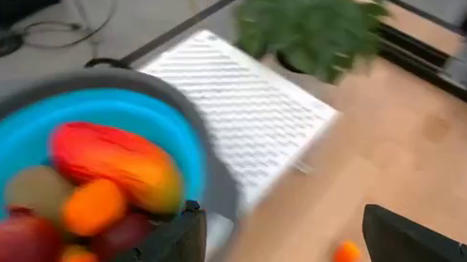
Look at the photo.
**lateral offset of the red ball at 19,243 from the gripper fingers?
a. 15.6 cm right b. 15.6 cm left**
b. 15.6 cm left

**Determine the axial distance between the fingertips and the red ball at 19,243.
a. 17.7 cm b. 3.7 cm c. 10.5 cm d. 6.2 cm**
d. 6.2 cm

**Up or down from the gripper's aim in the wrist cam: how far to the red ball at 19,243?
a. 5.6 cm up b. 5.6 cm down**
b. 5.6 cm down

